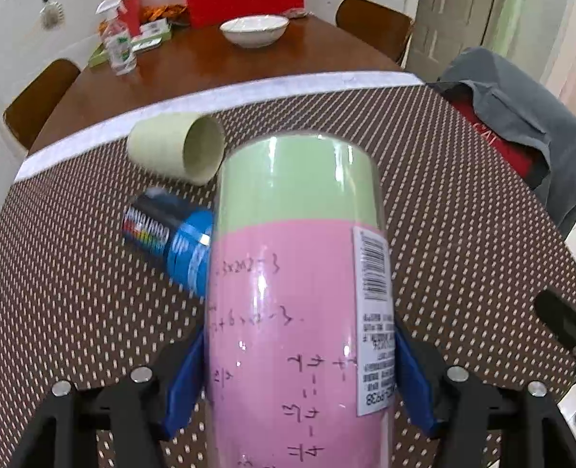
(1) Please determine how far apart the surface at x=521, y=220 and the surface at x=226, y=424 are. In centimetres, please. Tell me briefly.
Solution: The Euclidean distance from the surface at x=521, y=220 to the surface at x=226, y=424 measures 40.1 centimetres.
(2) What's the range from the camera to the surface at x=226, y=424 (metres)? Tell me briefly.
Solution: From the viewpoint of this photo, the surface at x=226, y=424 is 0.073 metres away.
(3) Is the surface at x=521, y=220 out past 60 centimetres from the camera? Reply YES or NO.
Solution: NO
